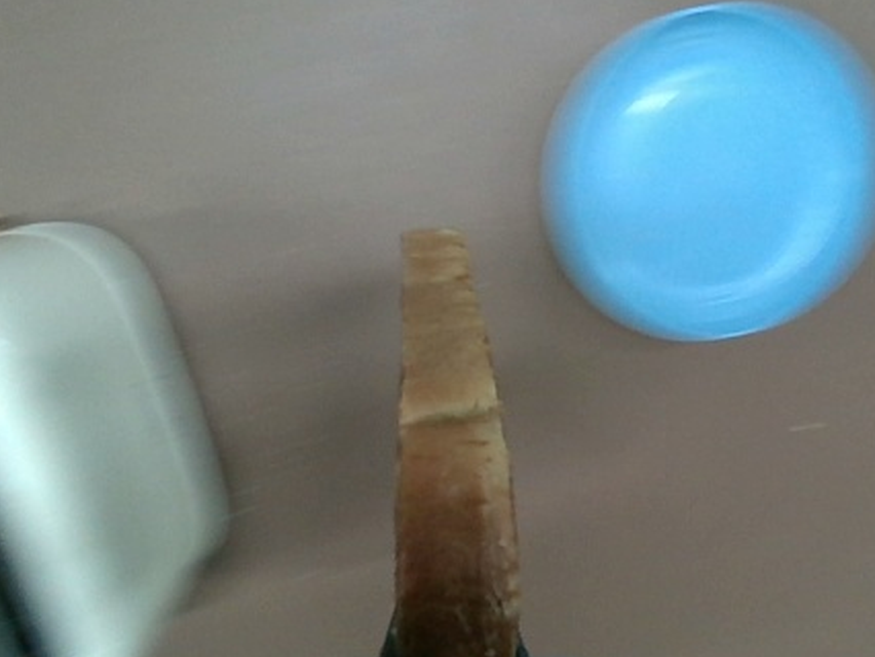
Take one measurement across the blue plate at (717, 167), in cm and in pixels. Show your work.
True size ≈ 19.8 cm
Opposite edges: (716, 5), (716, 337)
Size in the image = 337 − 5 = 332 px
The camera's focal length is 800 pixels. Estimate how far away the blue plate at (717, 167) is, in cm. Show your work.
Depth = focal length × true size ÷ size in the image = 800 × 19.8 ÷ 332 = 47.7 cm
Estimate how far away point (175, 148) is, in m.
0.458
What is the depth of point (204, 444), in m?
0.501
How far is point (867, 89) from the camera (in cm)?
49.5
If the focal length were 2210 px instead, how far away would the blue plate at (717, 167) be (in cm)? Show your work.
Depth = focal length × true size ÷ size in the image = 2210 × 19.8 ÷ 332 = 131.8 cm
